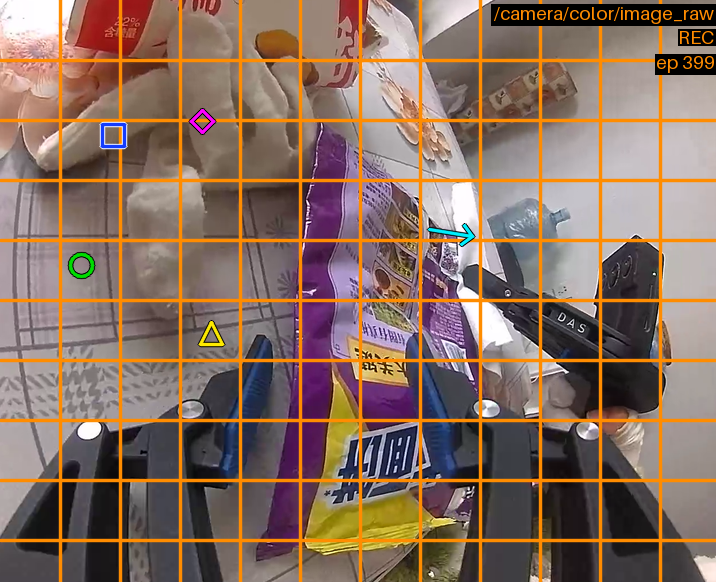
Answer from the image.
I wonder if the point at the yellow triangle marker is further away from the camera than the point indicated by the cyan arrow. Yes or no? No.
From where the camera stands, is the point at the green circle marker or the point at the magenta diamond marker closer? The point at the green circle marker.
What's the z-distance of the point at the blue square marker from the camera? 9.9 cm.
